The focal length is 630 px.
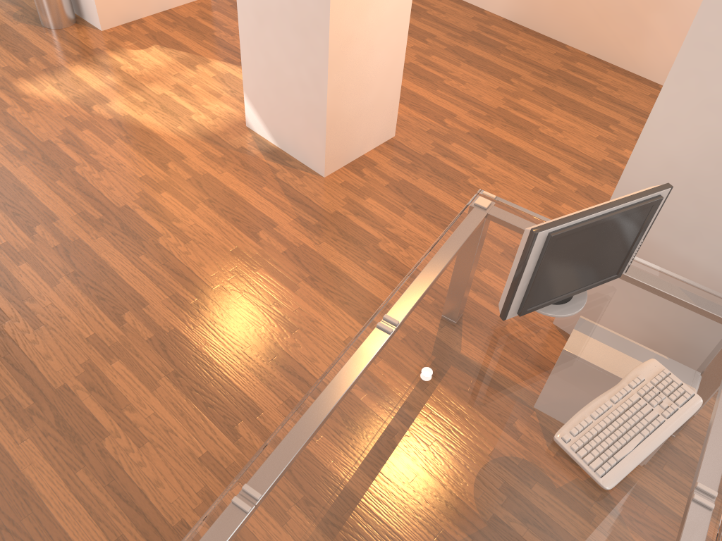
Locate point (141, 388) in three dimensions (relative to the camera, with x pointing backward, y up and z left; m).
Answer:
(-2.59, -0.49, 0.91)

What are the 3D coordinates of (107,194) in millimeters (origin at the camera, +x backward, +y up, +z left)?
(-3410, 417, 1382)

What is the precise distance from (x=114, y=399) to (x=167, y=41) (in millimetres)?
3055

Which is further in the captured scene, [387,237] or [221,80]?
[221,80]

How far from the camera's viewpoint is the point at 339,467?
162cm

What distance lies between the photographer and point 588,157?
3963 millimetres

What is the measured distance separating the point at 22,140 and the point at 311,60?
1.83 meters

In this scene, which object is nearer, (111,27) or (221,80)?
(221,80)

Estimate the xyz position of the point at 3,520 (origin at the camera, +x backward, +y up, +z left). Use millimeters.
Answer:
(-2195, -878, 1254)

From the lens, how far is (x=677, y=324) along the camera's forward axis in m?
2.04

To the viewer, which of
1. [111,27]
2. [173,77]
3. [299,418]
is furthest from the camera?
[111,27]

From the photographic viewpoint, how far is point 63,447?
7.85 ft

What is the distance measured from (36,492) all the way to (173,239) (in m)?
1.36

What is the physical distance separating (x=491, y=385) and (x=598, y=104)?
10.7ft

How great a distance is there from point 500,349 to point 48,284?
2.17m

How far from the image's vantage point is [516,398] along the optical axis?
1804 mm

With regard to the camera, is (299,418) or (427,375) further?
(427,375)

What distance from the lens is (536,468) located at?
166cm

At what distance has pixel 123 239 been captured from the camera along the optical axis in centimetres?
318

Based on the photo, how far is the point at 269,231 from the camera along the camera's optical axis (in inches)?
130

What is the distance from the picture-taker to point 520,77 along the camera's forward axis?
461cm

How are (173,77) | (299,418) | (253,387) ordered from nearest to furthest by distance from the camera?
(299,418), (253,387), (173,77)

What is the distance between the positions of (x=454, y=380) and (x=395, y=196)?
6.19ft
